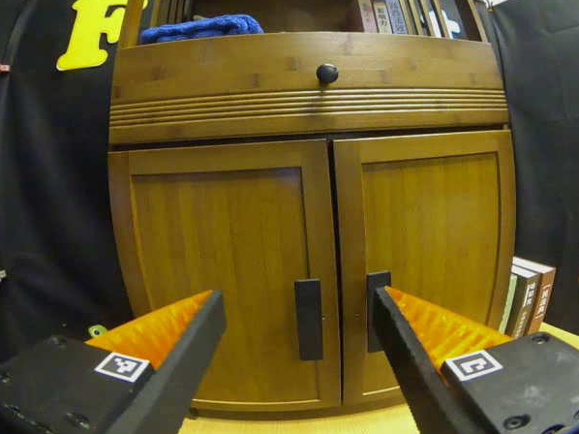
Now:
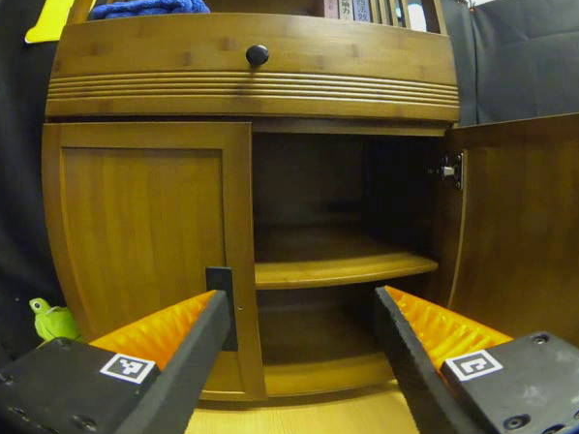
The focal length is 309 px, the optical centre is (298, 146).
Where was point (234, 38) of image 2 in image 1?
[299, 57]
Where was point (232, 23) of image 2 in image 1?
[294, 43]
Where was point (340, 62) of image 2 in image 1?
[400, 75]
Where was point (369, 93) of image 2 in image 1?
[429, 103]
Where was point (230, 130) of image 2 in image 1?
[307, 147]
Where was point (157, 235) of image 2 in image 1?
[239, 255]
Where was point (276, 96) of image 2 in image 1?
[347, 112]
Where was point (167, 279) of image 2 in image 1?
[249, 298]
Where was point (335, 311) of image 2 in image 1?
hidden
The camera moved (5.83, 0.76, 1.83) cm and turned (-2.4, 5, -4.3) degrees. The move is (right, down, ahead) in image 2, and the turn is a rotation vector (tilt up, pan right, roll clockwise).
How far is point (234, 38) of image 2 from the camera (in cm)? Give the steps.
Match in image 1: (299, 57)
Lens distortion: too large to triangulate
Estimated depth ≈ 36.0 cm
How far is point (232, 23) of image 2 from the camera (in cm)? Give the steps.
Match in image 1: (294, 43)
Lens distortion: too large to triangulate
Estimated depth ≈ 36.2 cm
